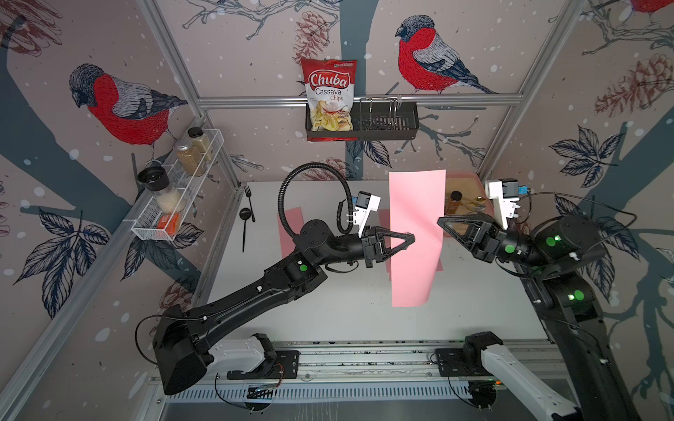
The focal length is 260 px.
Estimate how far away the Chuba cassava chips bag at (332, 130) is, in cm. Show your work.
True size ≈ 14.4 cm
Endpoints: (311, 130), (352, 130)
Size in pixels = 352 − 311 = 41 px
Depth = focal length × true size ÷ size in pixels = 260 × 14.4 ÷ 41 = 91.3 cm
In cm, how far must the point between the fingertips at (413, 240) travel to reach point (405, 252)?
3.0
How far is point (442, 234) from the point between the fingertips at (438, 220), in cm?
3.3
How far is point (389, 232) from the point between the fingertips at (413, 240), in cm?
5.2
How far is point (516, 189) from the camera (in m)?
0.44
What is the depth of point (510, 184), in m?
0.44
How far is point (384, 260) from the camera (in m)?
0.52
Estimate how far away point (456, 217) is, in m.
0.49
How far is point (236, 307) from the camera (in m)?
0.44
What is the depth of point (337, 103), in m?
0.85
